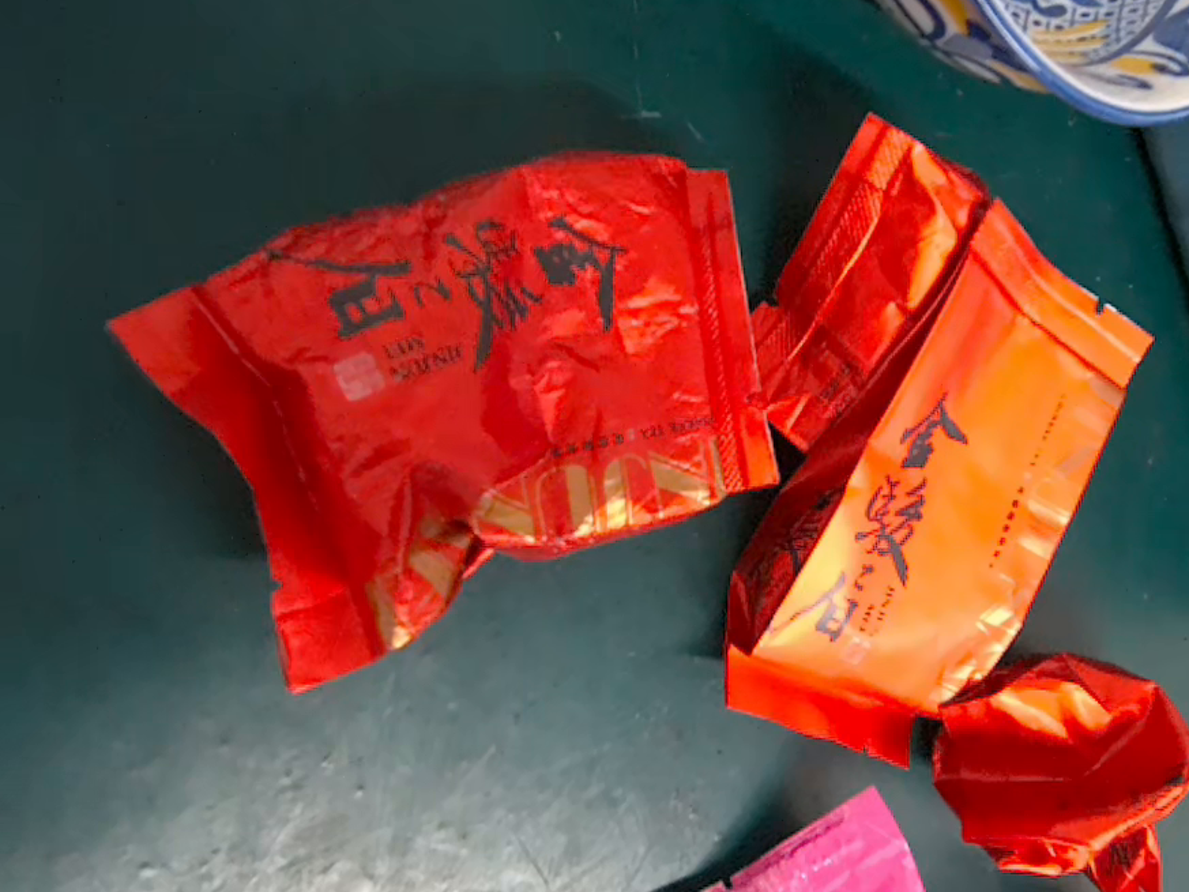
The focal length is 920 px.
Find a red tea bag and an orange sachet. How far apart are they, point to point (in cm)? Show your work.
Red tea bag: pixel (469, 373), depth ≈ 12.8 cm
Orange sachet: pixel (896, 561), depth ≈ 17.3 cm
Difference in the image plane ≈ 7.3 cm
Depth difference = 17.3 − 12.8 = 4.5 cm
Straight-line distance = √(difference in the image plane² + depth difference²) = √(7.3² + 4.5²) = 8.6 cm
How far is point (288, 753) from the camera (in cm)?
14.6
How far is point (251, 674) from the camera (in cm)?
14.2
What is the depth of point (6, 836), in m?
0.128
